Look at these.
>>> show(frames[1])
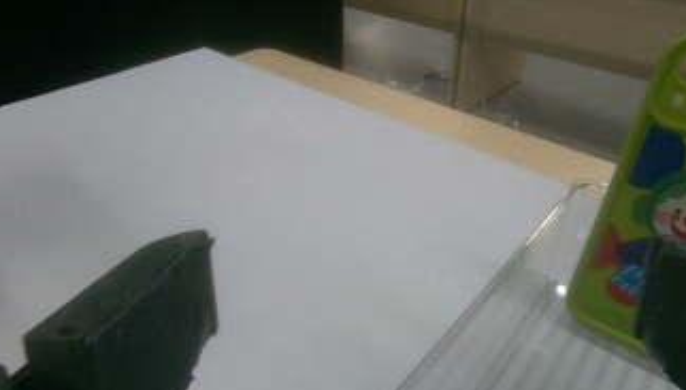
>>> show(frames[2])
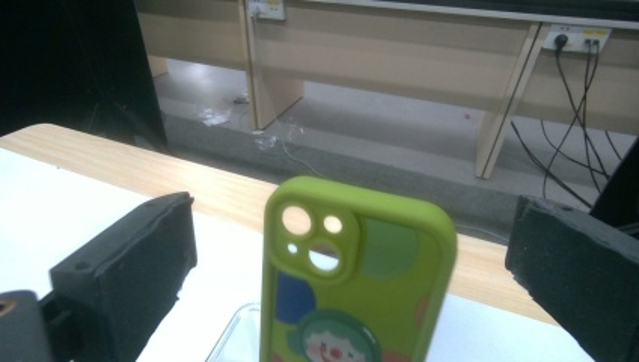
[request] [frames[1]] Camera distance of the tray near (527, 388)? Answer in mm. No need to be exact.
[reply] 221
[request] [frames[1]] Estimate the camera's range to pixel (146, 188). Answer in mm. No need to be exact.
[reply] 384
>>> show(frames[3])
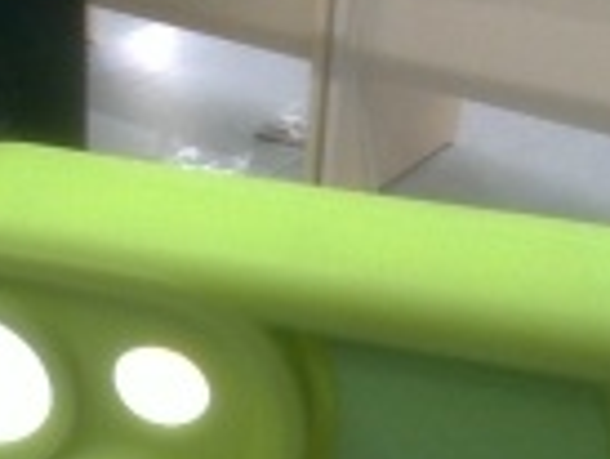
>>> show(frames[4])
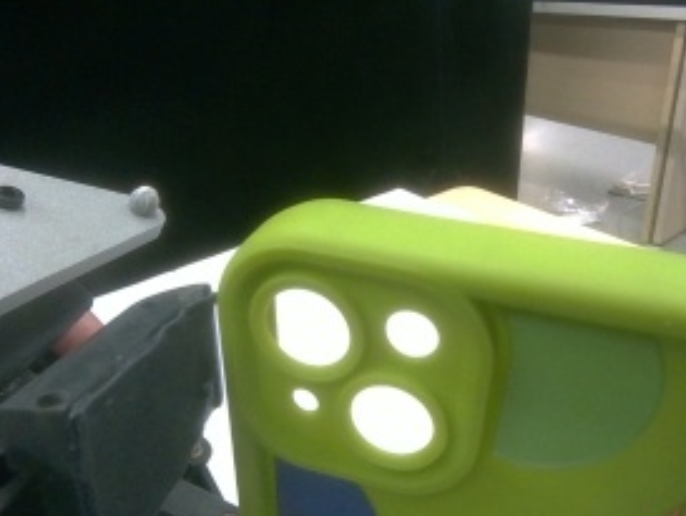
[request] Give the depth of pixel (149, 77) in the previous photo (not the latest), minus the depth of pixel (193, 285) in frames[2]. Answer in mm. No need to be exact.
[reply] 2353
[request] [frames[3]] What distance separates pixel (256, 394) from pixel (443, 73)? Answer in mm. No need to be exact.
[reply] 1720
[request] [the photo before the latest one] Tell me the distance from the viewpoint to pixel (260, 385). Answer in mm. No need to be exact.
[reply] 73
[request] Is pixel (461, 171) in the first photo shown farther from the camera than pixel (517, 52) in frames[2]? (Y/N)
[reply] N
